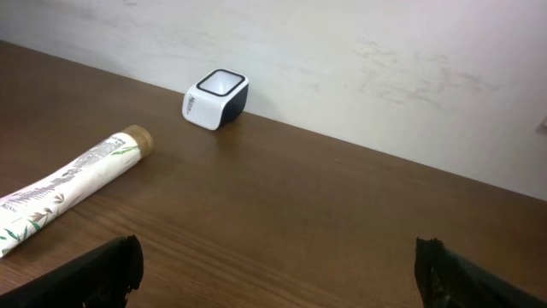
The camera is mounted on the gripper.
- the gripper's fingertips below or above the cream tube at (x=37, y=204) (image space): below
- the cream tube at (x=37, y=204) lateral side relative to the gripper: left
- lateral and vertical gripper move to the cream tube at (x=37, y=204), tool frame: left by 23 cm / down by 9 cm
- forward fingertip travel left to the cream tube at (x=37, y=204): 15 cm
